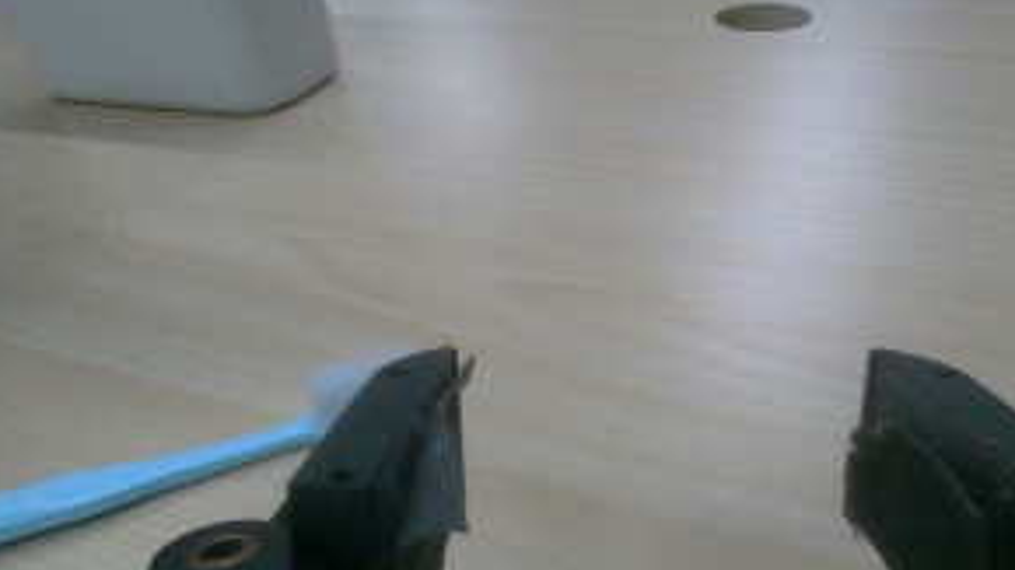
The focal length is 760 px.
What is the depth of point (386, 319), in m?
0.22
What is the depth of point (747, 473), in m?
0.17
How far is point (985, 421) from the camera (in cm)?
7.8
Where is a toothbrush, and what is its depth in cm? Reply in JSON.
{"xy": [75, 494], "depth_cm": 16.5}
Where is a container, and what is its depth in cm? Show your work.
Position in the image: (148, 8)
Endpoints: (8, 22), (330, 22)
Size in pixels = 330 - 8 = 322 px
True size ≈ 14.0 cm
Distance from the camera = focal length * true size / size in pixels = 760 * 14.0 / 322 = 33.0 cm
